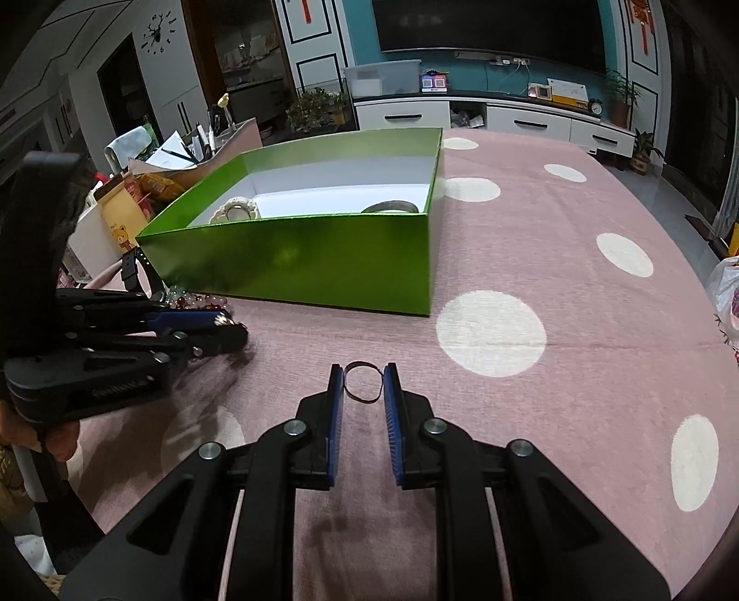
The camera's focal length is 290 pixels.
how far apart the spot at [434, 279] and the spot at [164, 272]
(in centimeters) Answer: 25.6 cm.
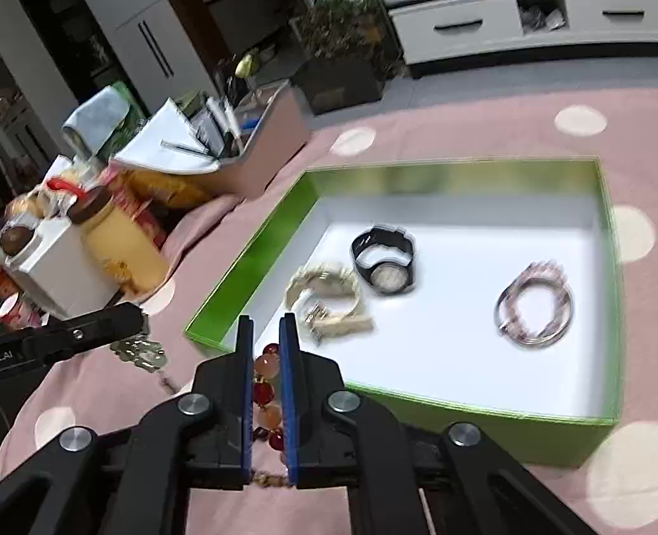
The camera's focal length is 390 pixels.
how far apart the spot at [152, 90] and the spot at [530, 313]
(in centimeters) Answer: 320.3 cm.
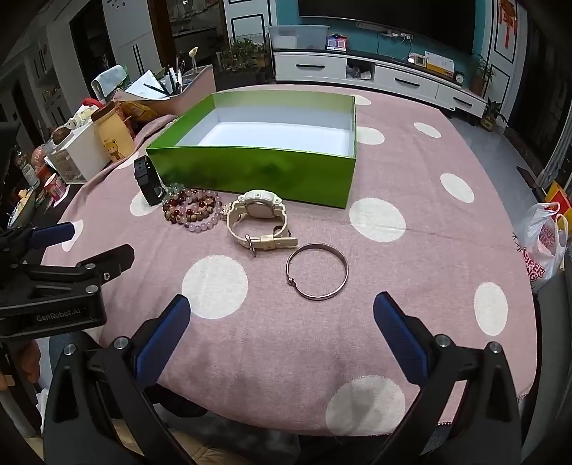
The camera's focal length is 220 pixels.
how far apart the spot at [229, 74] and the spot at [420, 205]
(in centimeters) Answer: 192.0 cm.
